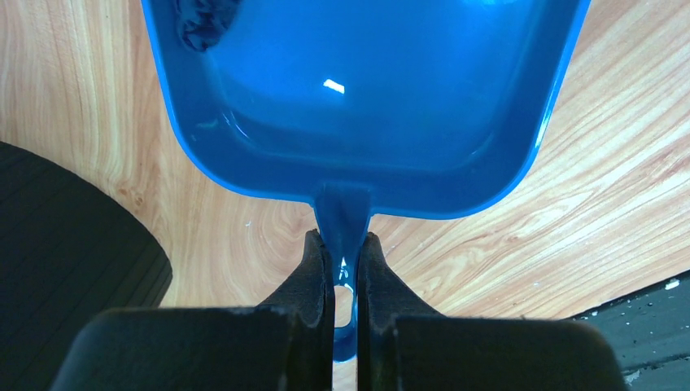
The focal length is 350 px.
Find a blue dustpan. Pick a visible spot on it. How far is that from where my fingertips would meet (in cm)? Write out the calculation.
Where the fingertips would meet: pixel (348, 240), depth ≈ 14.9 cm
Blue dustpan: pixel (360, 107), depth ≈ 12.7 cm
Forward = object depth - fingertip depth = 12.7 - 14.9 = -2.2 cm
Right of the fingertips ≈ 0.5 cm
Down from the fingertips ≈ -5.0 cm
Straight-line distance = sqrt(forward^2 + right^2 + down^2) = sqrt((-2.2)^2 + 0.5^2 + (-5.0)^2) = 5.5 cm
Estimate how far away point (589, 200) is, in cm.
15.2
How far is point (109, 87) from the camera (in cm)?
16.7
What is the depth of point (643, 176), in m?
0.138
